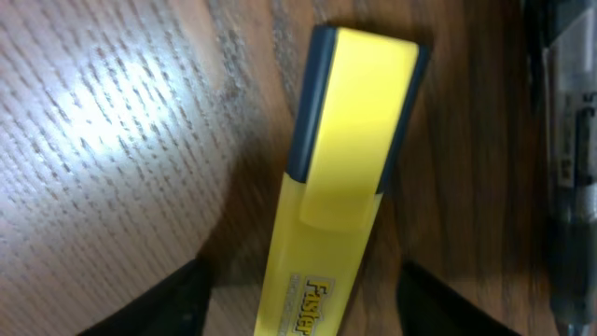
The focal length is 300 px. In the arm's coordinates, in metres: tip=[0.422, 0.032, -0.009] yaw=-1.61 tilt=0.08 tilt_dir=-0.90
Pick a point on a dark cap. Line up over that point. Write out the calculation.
Dark cap: pixel (570, 266)
Going straight down, the gripper lands at: (297, 275)
Gap right in the image ~ 0.079 m
Gap up in the image ~ 0.009 m
Image right, in the arm's axes = (cos(yaw), sin(yaw)) = (cos(-1.61), sin(-1.61)) = (-0.039, -0.999)
Image up, in the arm's axes = (-sin(yaw), cos(yaw)) = (0.999, -0.039)
Move = gap right * image right + gap up * image up = 0.079 * (-0.039, -0.999) + 0.009 * (0.999, -0.039) = (0.006, -0.079) m
Goal = tip + move = (0.422, 0.032) + (0.006, -0.079) = (0.428, -0.047) m
Length of the move = sqrt(0.006**2 + (-0.079)**2) = 0.079 m
Lined up to begin with (within 0.02 m)? 0.079 >= 0.02, so no
